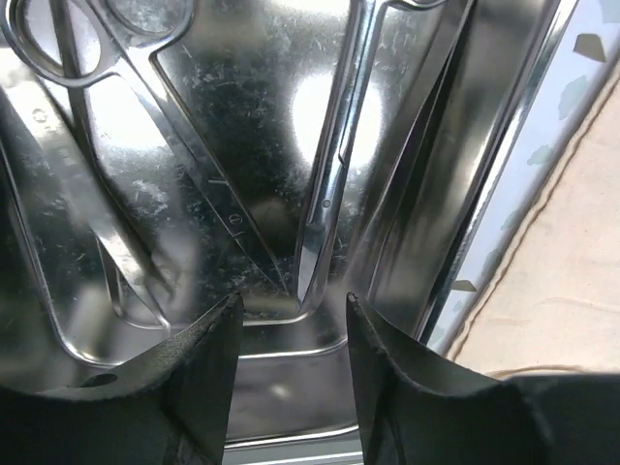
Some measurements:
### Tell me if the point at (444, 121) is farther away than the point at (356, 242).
no

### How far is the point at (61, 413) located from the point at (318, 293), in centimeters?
14.5 cm

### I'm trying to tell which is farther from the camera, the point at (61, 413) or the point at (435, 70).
the point at (435, 70)

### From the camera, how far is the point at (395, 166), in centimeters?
15.2 cm

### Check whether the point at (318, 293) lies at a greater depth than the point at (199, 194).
yes

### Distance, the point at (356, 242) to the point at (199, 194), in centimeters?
7.1 cm

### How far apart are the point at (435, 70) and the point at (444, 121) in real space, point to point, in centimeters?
1.8 cm

